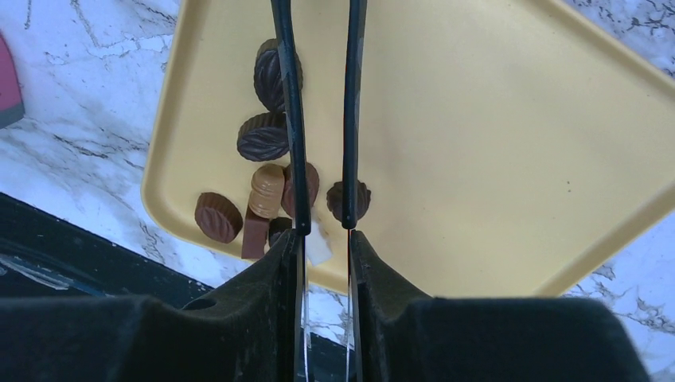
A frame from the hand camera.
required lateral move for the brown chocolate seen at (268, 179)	left
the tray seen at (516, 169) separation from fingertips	13.7 centimeters
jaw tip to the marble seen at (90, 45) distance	15.8 centimeters
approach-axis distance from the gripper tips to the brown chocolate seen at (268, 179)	5.4 centimeters
